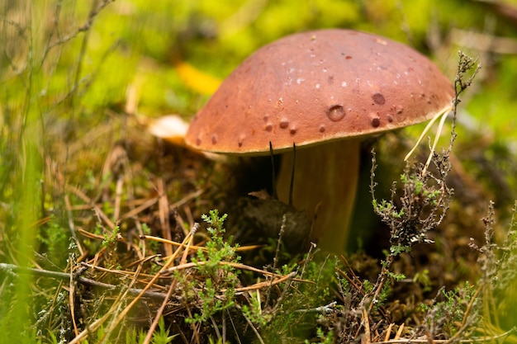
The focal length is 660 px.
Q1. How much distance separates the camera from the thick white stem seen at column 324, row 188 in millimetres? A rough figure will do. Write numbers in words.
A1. Two hundred sixty-seven millimetres.

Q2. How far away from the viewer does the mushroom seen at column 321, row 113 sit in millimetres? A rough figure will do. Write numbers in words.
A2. Two hundred twenty-one millimetres.

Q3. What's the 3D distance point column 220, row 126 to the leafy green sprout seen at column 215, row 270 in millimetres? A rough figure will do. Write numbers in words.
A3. Fifty-seven millimetres.

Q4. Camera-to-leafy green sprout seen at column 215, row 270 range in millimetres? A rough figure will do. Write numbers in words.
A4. Two hundred ten millimetres.

